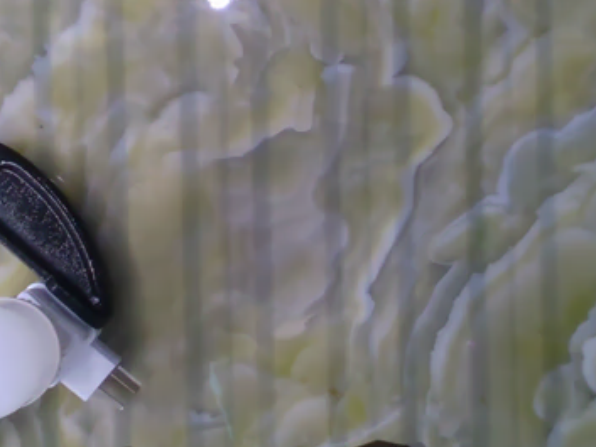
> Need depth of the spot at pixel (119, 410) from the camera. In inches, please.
16.3 in.
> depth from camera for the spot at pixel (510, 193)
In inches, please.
16.9 in.
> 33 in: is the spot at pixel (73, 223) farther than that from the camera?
No.
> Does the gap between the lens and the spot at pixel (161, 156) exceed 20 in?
No.
